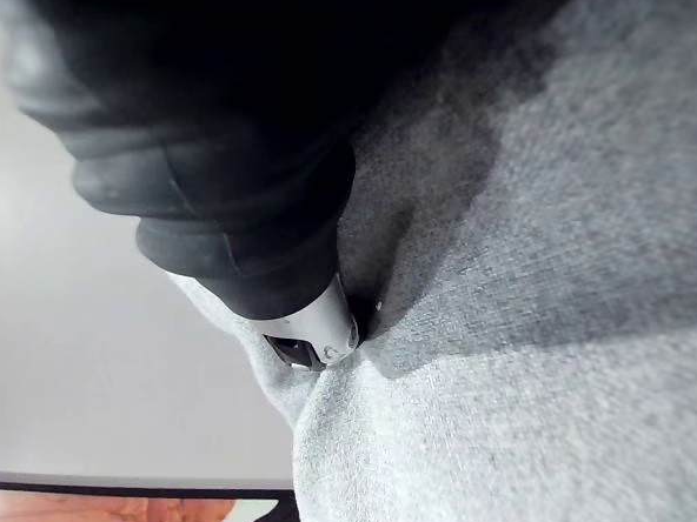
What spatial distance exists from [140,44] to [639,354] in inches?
3.27

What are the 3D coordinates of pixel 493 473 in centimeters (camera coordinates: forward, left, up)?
(7.3, -3.0, -4.4)

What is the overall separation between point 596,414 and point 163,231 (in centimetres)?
8.1

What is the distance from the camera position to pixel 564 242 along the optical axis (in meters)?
0.08

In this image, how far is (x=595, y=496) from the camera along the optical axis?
0.06 metres

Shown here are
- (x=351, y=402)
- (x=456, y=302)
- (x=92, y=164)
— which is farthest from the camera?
(x=351, y=402)

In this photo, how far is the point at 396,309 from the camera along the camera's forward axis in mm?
91

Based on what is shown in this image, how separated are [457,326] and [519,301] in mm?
14

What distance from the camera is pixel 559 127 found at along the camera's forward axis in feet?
0.25

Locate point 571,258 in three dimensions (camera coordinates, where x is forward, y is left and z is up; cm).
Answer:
(7.5, -4.7, 0.1)

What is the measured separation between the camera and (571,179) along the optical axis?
0.08m

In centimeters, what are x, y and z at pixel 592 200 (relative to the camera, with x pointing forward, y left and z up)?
(7.3, -5.0, 1.2)

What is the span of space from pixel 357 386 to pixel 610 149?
3.47 inches

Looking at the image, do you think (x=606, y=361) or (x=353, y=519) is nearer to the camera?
(x=606, y=361)

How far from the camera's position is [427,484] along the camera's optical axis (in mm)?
84

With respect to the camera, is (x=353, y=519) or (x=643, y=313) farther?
(x=353, y=519)

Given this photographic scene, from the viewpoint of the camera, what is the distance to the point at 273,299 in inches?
2.77

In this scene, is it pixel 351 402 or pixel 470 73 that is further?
pixel 351 402

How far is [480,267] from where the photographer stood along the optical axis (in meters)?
0.08

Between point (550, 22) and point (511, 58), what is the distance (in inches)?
0.40

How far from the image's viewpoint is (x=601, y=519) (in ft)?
0.20

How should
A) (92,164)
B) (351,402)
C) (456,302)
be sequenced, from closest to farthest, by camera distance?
1. (92,164)
2. (456,302)
3. (351,402)
